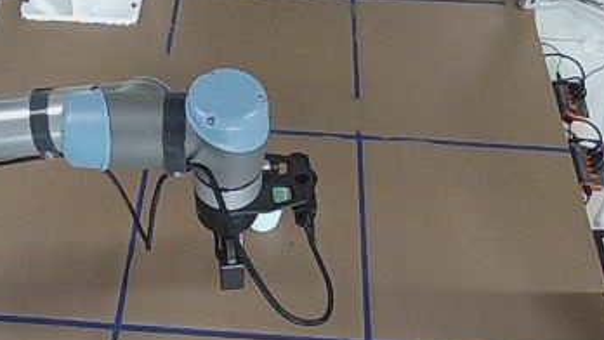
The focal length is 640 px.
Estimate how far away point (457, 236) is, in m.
1.119
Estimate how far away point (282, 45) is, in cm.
138.2
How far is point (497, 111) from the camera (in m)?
1.276
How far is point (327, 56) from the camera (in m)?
1.363
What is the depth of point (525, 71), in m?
1.342
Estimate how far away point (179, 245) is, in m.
1.104
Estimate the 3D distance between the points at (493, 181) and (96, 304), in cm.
74.3
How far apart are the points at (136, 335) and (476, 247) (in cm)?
59.4
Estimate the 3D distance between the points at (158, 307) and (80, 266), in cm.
15.6
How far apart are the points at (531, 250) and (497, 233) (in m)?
0.062
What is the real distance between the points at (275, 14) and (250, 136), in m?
0.912
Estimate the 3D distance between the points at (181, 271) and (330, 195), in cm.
30.2
